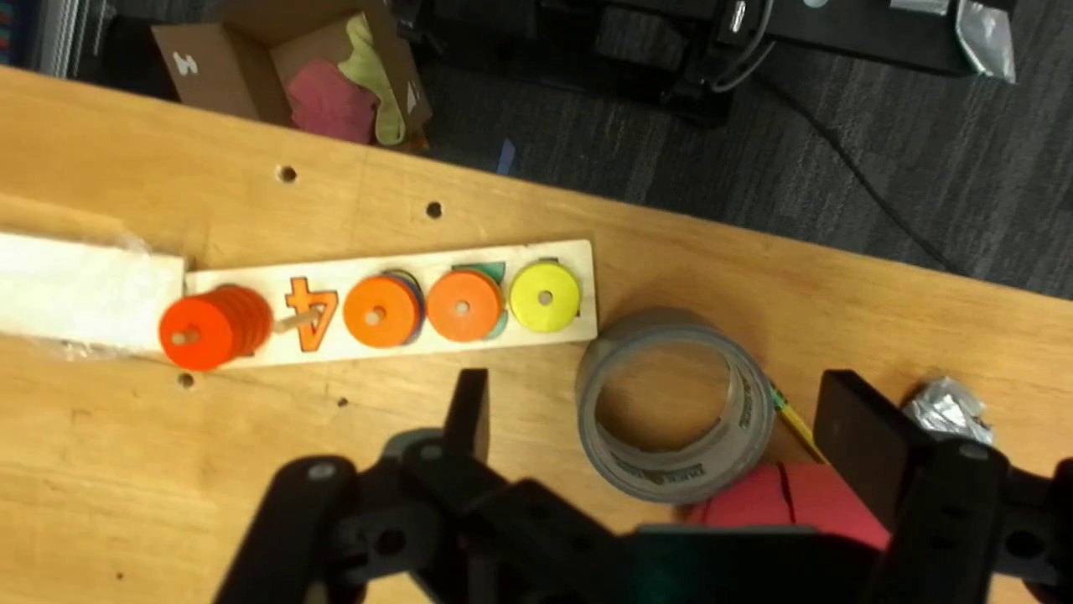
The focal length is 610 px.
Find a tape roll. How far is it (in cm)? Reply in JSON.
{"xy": [668, 476], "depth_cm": 31.2}
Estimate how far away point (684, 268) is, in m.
0.327
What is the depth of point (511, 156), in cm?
121.5
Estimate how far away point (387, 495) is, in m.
0.111
